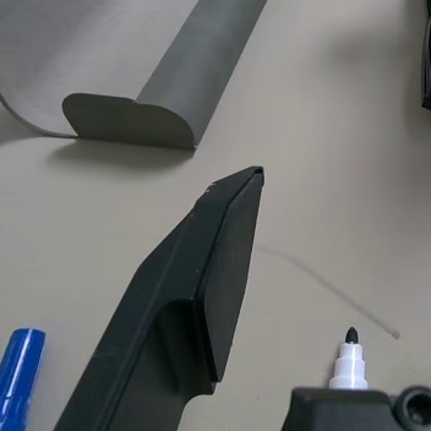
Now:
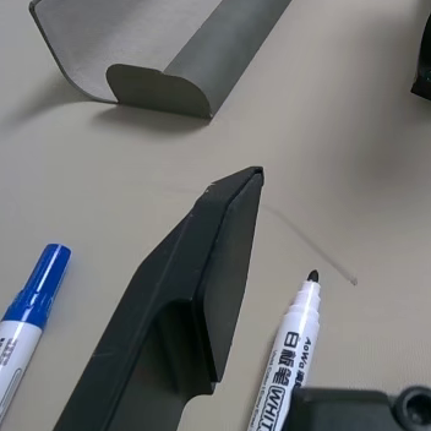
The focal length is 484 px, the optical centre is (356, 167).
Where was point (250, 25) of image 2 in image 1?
[227, 37]
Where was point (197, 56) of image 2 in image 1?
[174, 79]
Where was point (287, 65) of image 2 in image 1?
[272, 81]
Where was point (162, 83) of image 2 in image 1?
[134, 113]
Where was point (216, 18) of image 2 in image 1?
[188, 32]
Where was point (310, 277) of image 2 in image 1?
[348, 337]
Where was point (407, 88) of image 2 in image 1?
[415, 102]
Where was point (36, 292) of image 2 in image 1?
[7, 397]
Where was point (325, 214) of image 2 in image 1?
[346, 256]
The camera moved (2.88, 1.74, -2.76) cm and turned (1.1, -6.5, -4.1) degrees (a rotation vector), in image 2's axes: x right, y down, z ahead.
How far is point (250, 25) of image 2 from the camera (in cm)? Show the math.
Match in image 1: (227, 37)
Lens distortion: small
With the camera's turn undone = (227, 37) rotated by (-1.1, 6.5, 4.1) degrees = (294, 43)
Shift in x = 294 - 250 = 44 px
Pixels from centre = 294 - 356 = -62 px
Depth = (focal length * move right - pixels from centre * move ahead) / shift = (484 * 2.88 - (-62) * (-2.76)) / 44 = (1393.92 - 171.12) / 44 = 1222.8 / 44 = 27.8 cm
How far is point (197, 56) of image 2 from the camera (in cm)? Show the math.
Match in image 1: (174, 79)
Lens distortion: small
With the camera's turn undone = (174, 79) rotated by (-1.1, 6.5, 4.1) degrees = (241, 81)
Shift in x = 241 - 197 = 44 px
Pixels from centre = 241 - 356 = -115 px
Depth = (focal length * move right - pixels from centre * move ahead) / shift = (484 * 2.88 - (-115) * (-2.76)) / 44 = (1393.92 - 317.4) / 44 = 1076.52 / 44 = 24.5 cm
